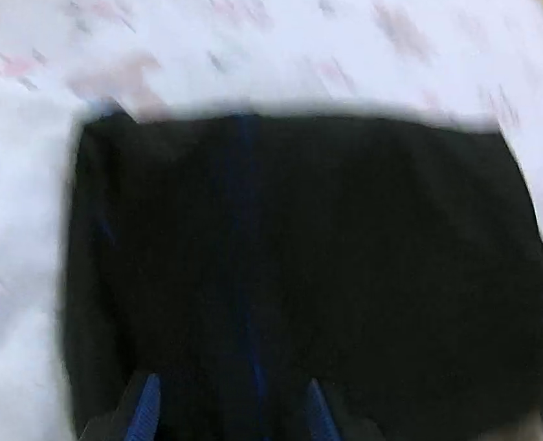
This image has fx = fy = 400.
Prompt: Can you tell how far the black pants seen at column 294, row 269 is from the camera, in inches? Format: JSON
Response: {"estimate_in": 6.1}

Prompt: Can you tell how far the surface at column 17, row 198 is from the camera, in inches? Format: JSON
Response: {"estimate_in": 6.0}

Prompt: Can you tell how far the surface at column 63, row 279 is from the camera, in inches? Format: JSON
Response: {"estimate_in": 5.6}

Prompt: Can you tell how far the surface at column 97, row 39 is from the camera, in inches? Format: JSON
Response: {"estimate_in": 8.3}

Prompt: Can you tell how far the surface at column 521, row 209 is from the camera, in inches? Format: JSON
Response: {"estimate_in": 8.1}

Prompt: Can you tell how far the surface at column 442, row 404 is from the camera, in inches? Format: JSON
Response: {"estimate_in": 6.0}

